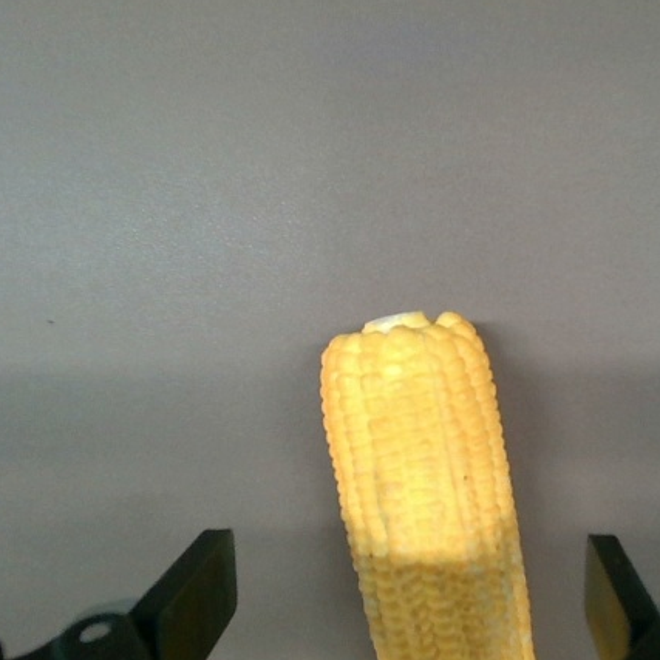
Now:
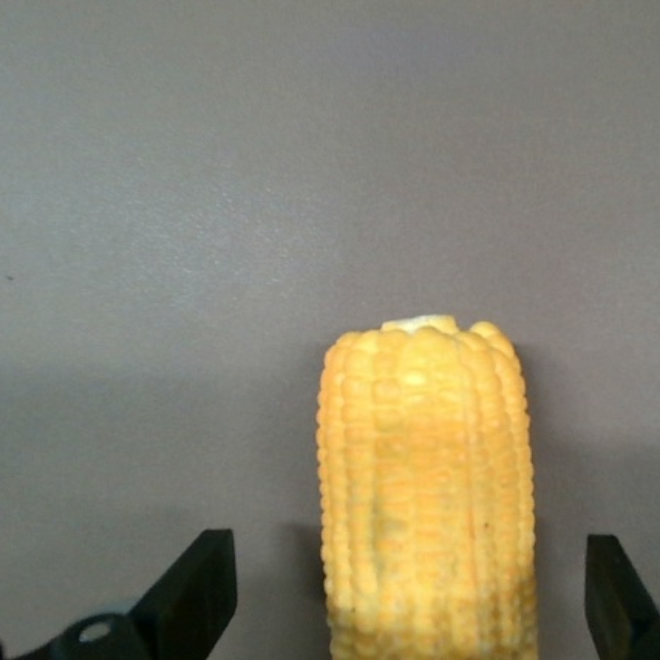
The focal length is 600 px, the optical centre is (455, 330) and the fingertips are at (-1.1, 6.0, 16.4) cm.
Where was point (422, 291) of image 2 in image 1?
[398, 289]
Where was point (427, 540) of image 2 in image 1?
[420, 494]
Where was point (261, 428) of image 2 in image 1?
[278, 420]
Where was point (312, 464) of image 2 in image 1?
[324, 445]
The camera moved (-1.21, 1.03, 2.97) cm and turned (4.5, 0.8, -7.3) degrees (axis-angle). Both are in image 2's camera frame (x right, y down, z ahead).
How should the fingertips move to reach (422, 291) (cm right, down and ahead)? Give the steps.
Same point in image 1: (398, 289)
Lens distortion: small
With the camera's turn undone = (398, 289) rotated by (-4.5, -0.8, 7.3) degrees = (392, 329)
Disparity in y = 329 − 291 = 38 px
Pixels from centre = 329 − 330 = -1 px
Depth = (focal length × move down − pixels from centre × move ahead) / disparity = (600 × 1.03 − (-1) × 2.97) / 38 = (618 − (-2.97)) / 38 = 620.97 / 38 = 16.3 cm
Right of the camera = (x − centre x) × depth / focal length = (422 − 455) × 16.3 / 600 = -0.9 cm
Down from the camera = (y − centre y) × depth / focal length = (291 − 330) × 16.3 / 600 = -1.1 cm
Offset = (right, down, depth) − fingertips = (-0.9, -1.1, 16.3) − (-1.1, 6.0, 16.4) = (0.2, -7.1, -0.1) cm
Would closing now pinch that exact spot? no
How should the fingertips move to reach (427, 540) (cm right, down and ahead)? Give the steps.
Same point in image 1: (420, 494)
Lens distortion: small
With the camera's turn undone = (420, 494) rotated by (-4.5, -0.8, 7.3) degrees = (386, 539)
Disparity in x = 386 − 427 = -41 px
Pixels from centre = 386 − 455 = -69 px
Depth = (focal length × move right − pixels from centre × move ahead) / disparity = (600 × (-1.21) − (-69) × 2.97) / (-41) = (-726 − (-204.93)) / (-41) = -521.07 / (-41) = 12.7 cm
Right of the camera = (x − centre x) × depth / focal length = (427 − 455) × 12.7 / 600 = -0.6 cm
Down from the camera = (y − centre y) × depth / focal length = (540 − 330) × 12.7 / 600 = 4.4 cm
Offset = (right, down, depth) − fingertips = (-0.6, 4.4, 12.7) − (-1.1, 6.0, 16.4) = (0.5, -1.6, -3.7) cm
Would closing now pinch that exact spot? no
